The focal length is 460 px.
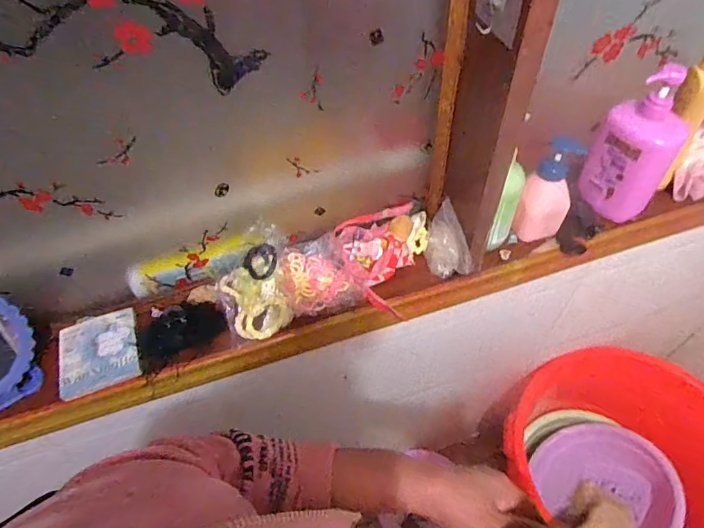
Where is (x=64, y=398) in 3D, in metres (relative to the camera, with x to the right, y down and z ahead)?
(-0.365, 0.171, 0.584)

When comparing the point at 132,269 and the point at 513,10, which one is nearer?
the point at 513,10

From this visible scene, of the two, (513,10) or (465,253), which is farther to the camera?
(465,253)

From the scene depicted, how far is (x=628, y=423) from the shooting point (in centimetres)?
115.6

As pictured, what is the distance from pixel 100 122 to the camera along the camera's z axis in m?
0.482

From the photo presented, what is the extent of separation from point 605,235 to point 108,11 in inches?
28.28

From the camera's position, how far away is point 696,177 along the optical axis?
69.4 cm

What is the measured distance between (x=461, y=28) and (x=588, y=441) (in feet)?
3.807

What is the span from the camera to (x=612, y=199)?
2.231 ft

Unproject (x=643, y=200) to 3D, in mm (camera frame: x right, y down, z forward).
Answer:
(431, -94, 682)

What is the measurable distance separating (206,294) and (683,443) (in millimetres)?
1096

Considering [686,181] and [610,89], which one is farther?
[686,181]

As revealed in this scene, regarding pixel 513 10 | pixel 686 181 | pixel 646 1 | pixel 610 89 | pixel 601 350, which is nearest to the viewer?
pixel 513 10

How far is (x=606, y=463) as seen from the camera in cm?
120.5

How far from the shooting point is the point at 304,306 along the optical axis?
629 millimetres

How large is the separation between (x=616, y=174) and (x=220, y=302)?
589 mm

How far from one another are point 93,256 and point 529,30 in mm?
585

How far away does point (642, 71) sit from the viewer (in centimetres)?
62.1

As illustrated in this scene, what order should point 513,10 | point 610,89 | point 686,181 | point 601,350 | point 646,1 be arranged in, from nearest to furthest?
point 513,10
point 646,1
point 610,89
point 686,181
point 601,350

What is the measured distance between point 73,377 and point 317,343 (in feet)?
1.067

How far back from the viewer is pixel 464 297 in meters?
0.691

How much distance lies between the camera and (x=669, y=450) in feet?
3.515

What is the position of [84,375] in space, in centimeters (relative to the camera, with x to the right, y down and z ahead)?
(-34.5, 14.5, 59.5)
